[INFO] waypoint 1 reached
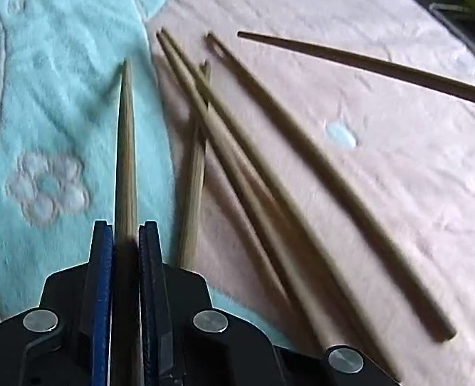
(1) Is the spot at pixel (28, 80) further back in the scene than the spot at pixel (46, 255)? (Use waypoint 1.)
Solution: Yes.
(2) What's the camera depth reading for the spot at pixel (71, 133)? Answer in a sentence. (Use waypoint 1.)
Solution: Measured from the camera, the spot at pixel (71, 133) is 8.1 in away.
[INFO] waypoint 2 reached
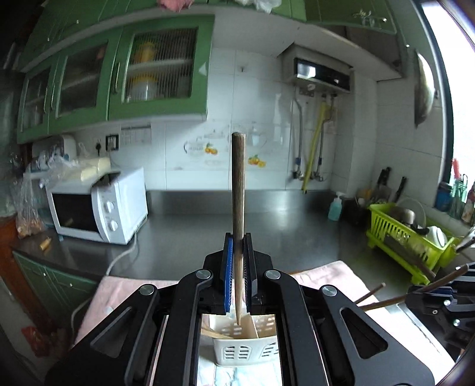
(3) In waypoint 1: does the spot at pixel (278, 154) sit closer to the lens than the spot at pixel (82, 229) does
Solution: No.
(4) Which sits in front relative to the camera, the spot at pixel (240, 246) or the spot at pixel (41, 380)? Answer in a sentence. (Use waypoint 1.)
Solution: Comparing the spot at pixel (240, 246) with the spot at pixel (41, 380), the nearer to the camera is the spot at pixel (41, 380).
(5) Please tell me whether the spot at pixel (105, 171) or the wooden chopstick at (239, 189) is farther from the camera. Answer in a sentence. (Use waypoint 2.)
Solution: Of the spot at pixel (105, 171) and the wooden chopstick at (239, 189), the one farther from the camera is the spot at pixel (105, 171).
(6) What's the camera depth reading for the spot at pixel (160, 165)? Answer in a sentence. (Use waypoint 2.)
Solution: Seen from the camera, the spot at pixel (160, 165) lies at a depth of 34.5 in.
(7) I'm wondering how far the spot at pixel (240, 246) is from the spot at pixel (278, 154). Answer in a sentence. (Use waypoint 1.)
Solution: The Euclidean distance from the spot at pixel (278, 154) to the spot at pixel (240, 246) measures 2.5 in.
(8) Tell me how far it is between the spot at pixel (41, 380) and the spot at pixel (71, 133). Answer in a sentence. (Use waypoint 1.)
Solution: The real-world distance between the spot at pixel (41, 380) and the spot at pixel (71, 133) is approximately 6.2 in.
